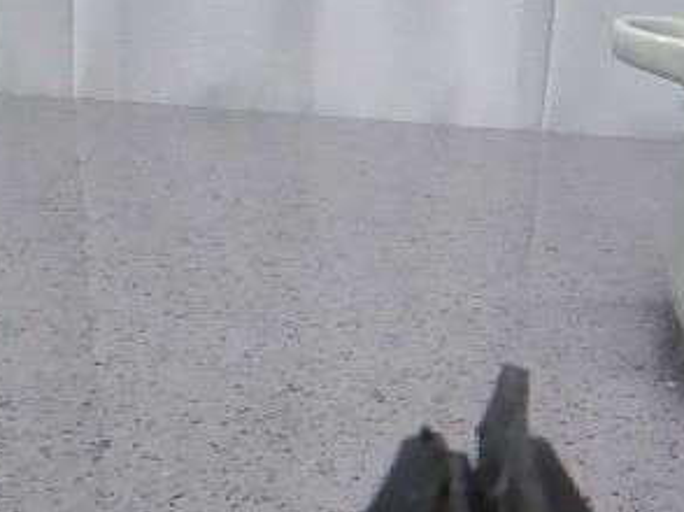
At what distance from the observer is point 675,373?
0.40 metres

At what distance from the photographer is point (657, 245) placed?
54.4 centimetres

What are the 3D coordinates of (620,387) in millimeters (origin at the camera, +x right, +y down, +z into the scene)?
(96, 46, 389)

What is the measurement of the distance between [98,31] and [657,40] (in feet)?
1.68

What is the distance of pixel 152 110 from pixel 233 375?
421 millimetres

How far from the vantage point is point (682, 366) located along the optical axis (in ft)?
1.33

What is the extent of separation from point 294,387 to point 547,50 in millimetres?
441

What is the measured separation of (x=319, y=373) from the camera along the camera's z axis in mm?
398

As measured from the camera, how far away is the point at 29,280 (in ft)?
1.56

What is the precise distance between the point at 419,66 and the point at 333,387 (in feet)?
1.40

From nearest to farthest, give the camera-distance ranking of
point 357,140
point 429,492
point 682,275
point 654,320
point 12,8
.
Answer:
point 429,492, point 682,275, point 654,320, point 357,140, point 12,8

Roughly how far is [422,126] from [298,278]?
311mm

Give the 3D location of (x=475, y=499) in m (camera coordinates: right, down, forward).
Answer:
(0.014, 0.025, 0.119)

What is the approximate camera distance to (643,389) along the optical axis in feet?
1.28

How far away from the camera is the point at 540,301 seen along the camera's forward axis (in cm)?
46.8

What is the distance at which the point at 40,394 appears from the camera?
379 millimetres

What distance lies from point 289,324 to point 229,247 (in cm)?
9.4

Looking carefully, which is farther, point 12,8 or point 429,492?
point 12,8

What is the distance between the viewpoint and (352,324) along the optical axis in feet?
1.44

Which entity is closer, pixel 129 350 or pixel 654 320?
pixel 129 350

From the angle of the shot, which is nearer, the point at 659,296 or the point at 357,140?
the point at 659,296

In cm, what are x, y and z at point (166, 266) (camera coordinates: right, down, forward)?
(-7.3, 0.4, 49.6)

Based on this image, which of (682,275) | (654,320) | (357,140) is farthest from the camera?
(357,140)
